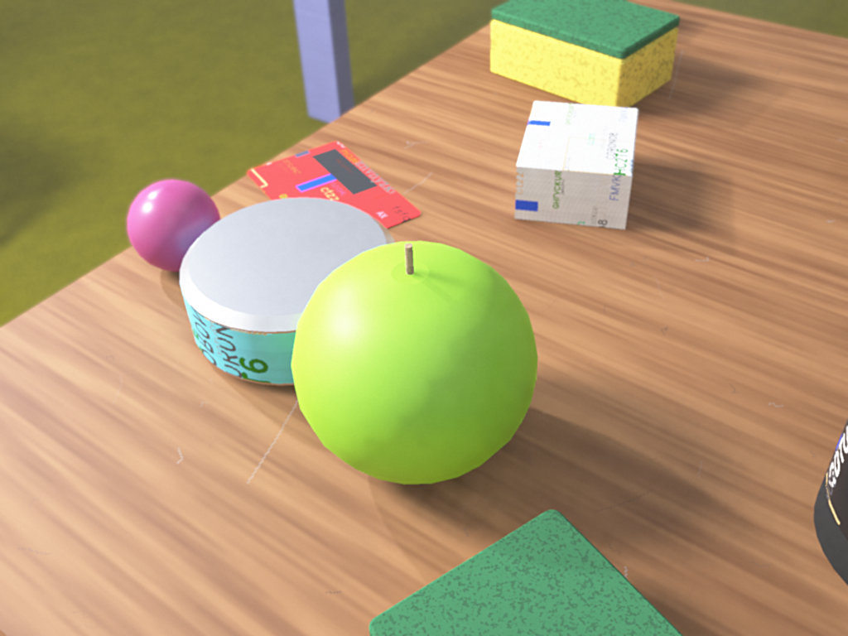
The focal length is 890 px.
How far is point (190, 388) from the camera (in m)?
0.342
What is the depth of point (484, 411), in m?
0.264
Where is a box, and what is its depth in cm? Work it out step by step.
Location: (576, 165)
Endpoints: (518, 159), (632, 169)
Size in pixels = sqrt((632 - 518)^2 + (169 - 159)^2) = 114 px
Real size ≈ 5.1 cm
Distance = focal length * real size / size in pixels = 890 * 5.1 / 114 = 39.8 cm
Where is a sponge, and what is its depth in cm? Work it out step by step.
Location: (585, 48)
Endpoints: (491, 44), (674, 57)
Size in pixels = sqrt((674 - 491)^2 + (57 - 44)^2) = 183 px
Real size ≈ 10.4 cm
Distance = focal length * real size / size in pixels = 890 * 10.4 / 183 = 50.6 cm
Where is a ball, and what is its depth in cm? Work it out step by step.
Location: (170, 222)
Endpoints: (140, 256), (196, 186)
Size in pixels = sqrt((196 - 140)^2 + (256 - 186)^2) = 90 px
Real size ≈ 3.8 cm
Distance = focal length * real size / size in pixels = 890 * 3.8 / 90 = 37.6 cm
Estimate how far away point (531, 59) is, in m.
0.511
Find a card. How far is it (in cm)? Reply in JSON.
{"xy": [334, 182], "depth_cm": 44.9}
